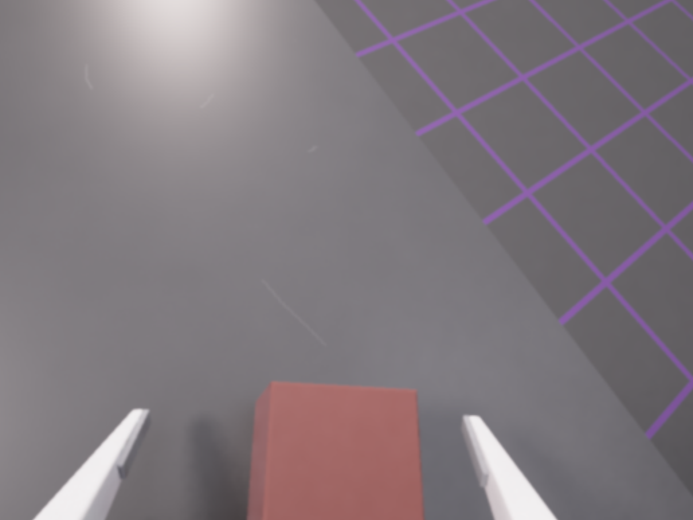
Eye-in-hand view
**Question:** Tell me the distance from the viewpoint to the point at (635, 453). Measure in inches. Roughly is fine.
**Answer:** roughly 7 in

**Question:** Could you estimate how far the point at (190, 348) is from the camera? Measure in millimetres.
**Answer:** roughly 159 mm

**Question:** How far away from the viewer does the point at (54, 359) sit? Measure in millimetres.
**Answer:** roughly 148 mm

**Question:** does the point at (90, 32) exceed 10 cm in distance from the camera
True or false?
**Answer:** true

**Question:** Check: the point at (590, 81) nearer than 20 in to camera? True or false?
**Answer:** true

